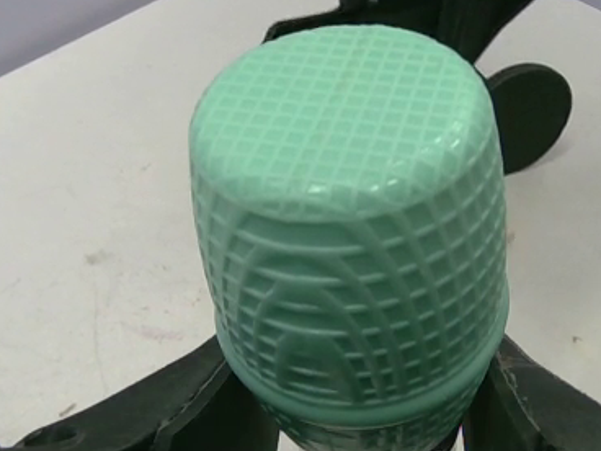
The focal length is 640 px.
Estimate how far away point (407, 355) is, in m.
0.088
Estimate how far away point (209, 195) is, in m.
0.078
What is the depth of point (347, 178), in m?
0.072
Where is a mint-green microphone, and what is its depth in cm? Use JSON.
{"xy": [348, 162], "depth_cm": 7.3}
